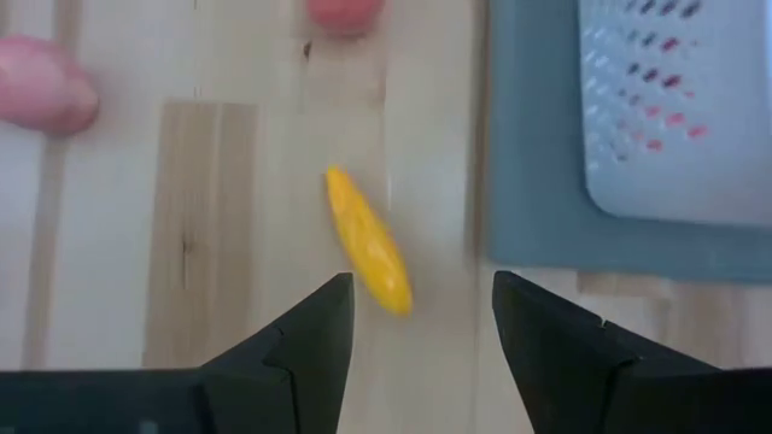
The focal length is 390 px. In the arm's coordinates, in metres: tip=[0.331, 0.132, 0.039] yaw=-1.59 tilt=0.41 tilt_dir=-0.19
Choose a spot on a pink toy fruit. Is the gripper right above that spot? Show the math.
Pink toy fruit: pixel (50, 98)
Going straight down, the gripper lands at: (407, 271)
Error right in the picture ≈ -0.124 m
Error up in the picture ≈ 0.061 m
Picture right, in the arm's axes = (cos(yaw), sin(yaw)) = (cos(-1.59), sin(-1.59)) = (-0.019, -1.000)
Picture up, in the arm's axes = (-sin(yaw), cos(yaw)) = (1.000, -0.019)
Move = error right × picture right + error up × picture up = -0.124 × (-0.019, -1.000) + 0.061 × (1.000, -0.019) = (0.063, 0.123) m
Target = tip + move = (0.331, 0.132) + (0.063, 0.123) = (0.394, 0.255) m
Length of the move = √(0.063² + 0.123²) = 0.138 m
Lined up (within 0.02 m)? 0.138 ≥ 0.02, so no
